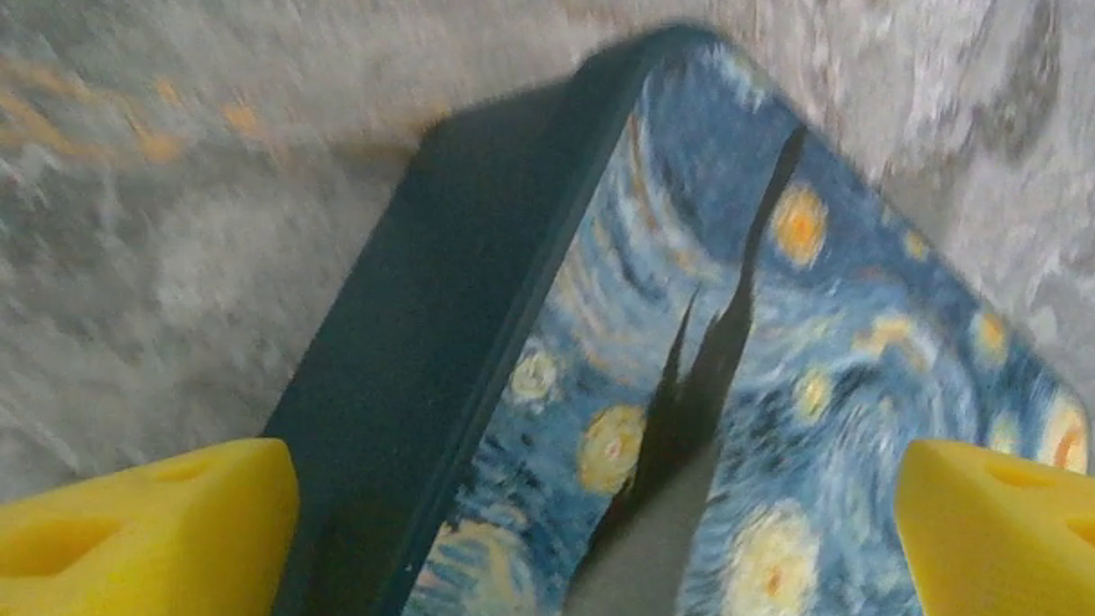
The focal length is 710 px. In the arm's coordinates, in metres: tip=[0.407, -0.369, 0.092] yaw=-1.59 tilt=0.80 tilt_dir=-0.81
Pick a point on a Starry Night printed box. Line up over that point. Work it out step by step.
Starry Night printed box: pixel (730, 343)
Spot straight below the gripper: (595, 479)
Offset right in the image ≈ 0.022 m
Offset up in the image ≈ 0.016 m
Image right, in the arm's axes = (cos(yaw), sin(yaw)) = (cos(-1.59), sin(-1.59)) = (-0.019, -1.000)
Image up, in the arm's axes = (-sin(yaw), cos(yaw)) = (1.000, -0.019)
Move = offset right · image right + offset up · image up = 0.022 · (-0.019, -1.000) + 0.016 · (1.000, -0.019) = (0.016, -0.022) m
New position = tip + move = (0.407, -0.369) + (0.016, -0.022) = (0.423, -0.391) m
Length of the move = √(0.016² + (-0.022)²) = 0.027 m
Lined up before moving (within 0.02 m)? 0.027 ≥ 0.02, so no
